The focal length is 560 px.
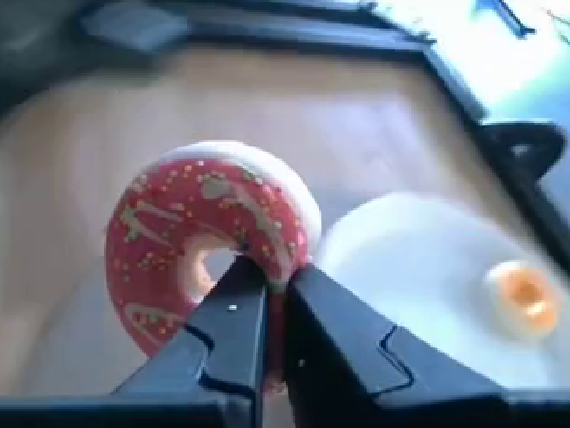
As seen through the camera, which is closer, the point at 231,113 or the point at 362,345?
the point at 362,345

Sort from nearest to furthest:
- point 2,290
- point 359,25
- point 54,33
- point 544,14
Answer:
point 54,33 < point 2,290 < point 359,25 < point 544,14

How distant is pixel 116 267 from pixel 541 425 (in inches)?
3.55

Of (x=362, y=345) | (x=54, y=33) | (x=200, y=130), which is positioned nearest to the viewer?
(x=362, y=345)

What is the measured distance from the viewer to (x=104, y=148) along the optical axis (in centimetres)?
34.6

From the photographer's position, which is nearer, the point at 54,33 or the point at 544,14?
the point at 54,33

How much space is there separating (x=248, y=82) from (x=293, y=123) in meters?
0.052

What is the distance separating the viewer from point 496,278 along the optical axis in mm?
371

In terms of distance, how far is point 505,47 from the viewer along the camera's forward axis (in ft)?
8.836

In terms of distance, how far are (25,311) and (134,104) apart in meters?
0.170

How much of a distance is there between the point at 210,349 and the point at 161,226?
4.4 cm

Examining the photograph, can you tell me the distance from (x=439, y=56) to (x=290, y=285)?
0.488 meters

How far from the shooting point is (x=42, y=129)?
13.22 inches

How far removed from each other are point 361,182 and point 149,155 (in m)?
0.154

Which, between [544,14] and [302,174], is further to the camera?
[544,14]

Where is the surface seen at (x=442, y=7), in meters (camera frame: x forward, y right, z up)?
(2.729, 0.745, 0.991)

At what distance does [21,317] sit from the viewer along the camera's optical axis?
0.861 ft

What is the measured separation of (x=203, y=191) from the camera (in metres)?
0.104

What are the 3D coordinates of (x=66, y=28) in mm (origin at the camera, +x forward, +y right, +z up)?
(194, -80, 68)

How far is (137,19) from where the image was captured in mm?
209

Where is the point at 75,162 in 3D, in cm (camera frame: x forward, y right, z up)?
(33.1, -12.9, 3.2)

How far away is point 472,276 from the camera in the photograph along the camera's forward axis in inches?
15.13

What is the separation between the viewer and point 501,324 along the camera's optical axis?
367 mm
